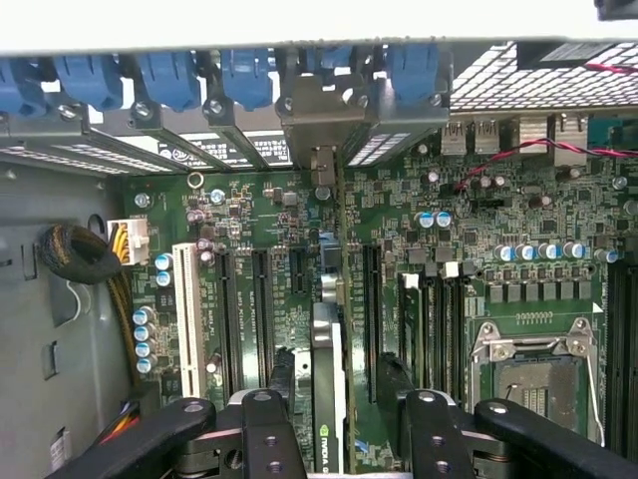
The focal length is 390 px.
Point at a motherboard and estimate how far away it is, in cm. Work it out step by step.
Pixel: (477, 281)
Endpoints: (134, 322), (609, 282)
Size in pixels = √((609 - 134)² + (322 - 282)²) = 477 px
True size ≈ 27.3 cm
Depth = focal length × true size / size in pixels = 390 × 27.3 / 477 = 22.3 cm
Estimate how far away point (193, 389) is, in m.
0.21
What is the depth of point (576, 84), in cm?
14.8
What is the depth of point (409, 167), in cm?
21.9
